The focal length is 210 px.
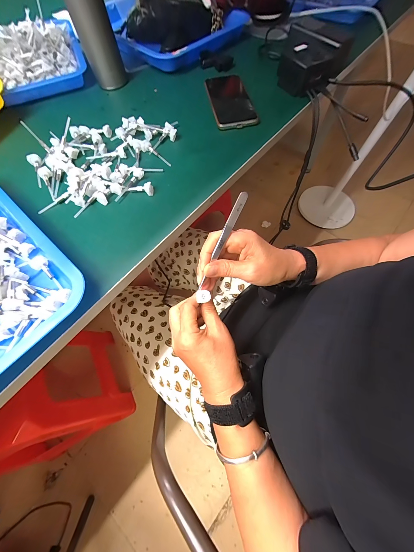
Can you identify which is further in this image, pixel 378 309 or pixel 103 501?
pixel 103 501

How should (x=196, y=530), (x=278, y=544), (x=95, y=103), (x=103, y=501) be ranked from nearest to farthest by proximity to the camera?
(x=278, y=544), (x=196, y=530), (x=95, y=103), (x=103, y=501)

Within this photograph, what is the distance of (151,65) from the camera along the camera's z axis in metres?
0.478

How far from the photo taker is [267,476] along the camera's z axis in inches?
8.86

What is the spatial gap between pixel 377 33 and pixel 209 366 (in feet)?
2.852

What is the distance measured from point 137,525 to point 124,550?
0.093 m

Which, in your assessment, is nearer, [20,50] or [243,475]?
[243,475]

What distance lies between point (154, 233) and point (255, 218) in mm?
1138

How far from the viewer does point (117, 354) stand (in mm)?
899

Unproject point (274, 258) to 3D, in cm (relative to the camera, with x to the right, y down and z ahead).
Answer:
(8.3, -2.2, 26.1)

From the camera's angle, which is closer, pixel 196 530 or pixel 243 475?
pixel 243 475

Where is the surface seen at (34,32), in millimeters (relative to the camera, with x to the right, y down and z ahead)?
(-374, -528, 463)

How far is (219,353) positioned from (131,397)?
0.773 m

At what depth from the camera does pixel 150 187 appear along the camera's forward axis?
1.088 feet

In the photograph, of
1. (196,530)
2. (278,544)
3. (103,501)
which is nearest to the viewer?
(278,544)

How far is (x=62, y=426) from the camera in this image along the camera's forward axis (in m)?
0.527

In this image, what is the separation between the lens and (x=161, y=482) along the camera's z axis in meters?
0.303

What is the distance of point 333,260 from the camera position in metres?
0.309

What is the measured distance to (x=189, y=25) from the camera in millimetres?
464

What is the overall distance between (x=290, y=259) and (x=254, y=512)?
10.74 inches

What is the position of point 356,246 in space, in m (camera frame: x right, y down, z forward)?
(0.234, -0.046, 0.332)

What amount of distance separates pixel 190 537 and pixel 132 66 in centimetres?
85.9

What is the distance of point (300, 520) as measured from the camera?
0.698ft
